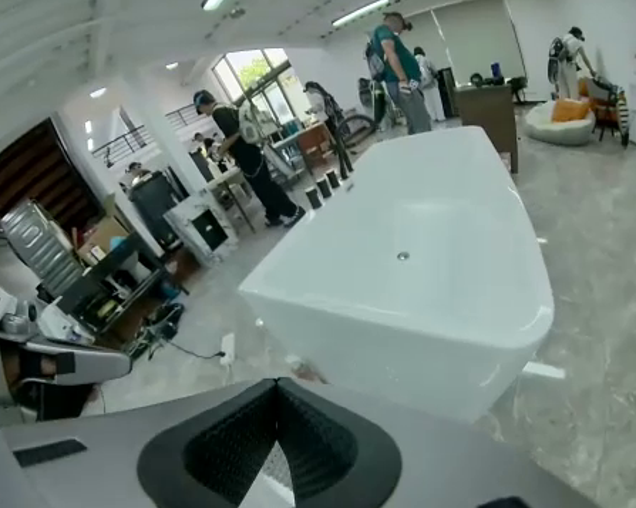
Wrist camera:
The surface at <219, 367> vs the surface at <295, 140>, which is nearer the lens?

the surface at <219, 367>

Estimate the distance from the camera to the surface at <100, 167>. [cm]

about 172 centimeters

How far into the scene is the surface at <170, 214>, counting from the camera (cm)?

about 206 centimeters

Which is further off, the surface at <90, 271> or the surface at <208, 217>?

the surface at <208, 217>

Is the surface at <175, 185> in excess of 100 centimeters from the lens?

yep

